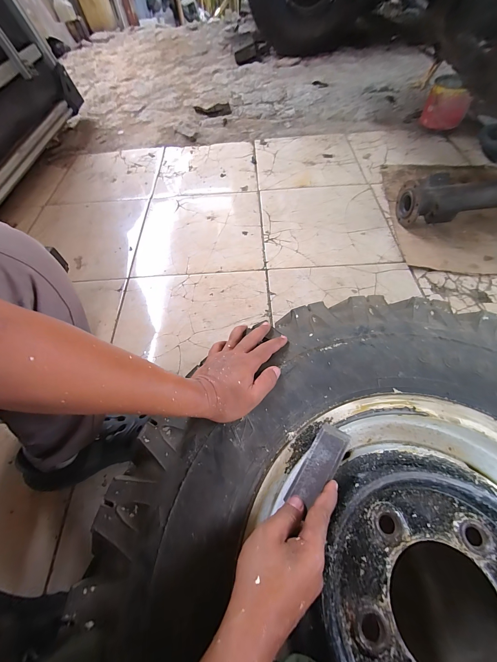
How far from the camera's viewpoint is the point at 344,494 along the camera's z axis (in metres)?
0.328

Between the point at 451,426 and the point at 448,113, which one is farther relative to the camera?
the point at 448,113

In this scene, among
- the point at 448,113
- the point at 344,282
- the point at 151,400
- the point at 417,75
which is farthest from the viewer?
the point at 417,75

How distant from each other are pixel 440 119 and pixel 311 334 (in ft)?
4.316

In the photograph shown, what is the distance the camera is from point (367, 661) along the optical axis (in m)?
0.266

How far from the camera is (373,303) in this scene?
44.2 centimetres

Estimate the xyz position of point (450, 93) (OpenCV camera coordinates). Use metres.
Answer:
(0.782, -0.920, 1.023)

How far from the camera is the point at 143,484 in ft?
1.038

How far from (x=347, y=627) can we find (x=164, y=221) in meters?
1.017

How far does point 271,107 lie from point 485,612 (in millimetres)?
1889

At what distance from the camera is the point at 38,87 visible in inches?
44.22

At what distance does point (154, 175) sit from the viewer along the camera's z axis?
1084mm

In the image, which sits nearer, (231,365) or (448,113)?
(231,365)

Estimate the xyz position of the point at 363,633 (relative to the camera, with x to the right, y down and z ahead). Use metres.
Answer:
(0.120, 0.315, 0.275)

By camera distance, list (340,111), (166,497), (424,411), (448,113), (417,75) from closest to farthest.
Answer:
1. (166,497)
2. (424,411)
3. (448,113)
4. (340,111)
5. (417,75)

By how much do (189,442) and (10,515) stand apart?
0.434 m

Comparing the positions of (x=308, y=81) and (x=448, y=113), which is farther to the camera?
(x=308, y=81)

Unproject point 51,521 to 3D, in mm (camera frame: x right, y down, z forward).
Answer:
(-351, 338, 470)

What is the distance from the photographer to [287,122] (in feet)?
4.239

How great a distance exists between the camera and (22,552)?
452mm

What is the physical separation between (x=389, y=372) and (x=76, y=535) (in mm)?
582

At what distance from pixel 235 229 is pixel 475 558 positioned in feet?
2.873

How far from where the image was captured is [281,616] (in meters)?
0.216
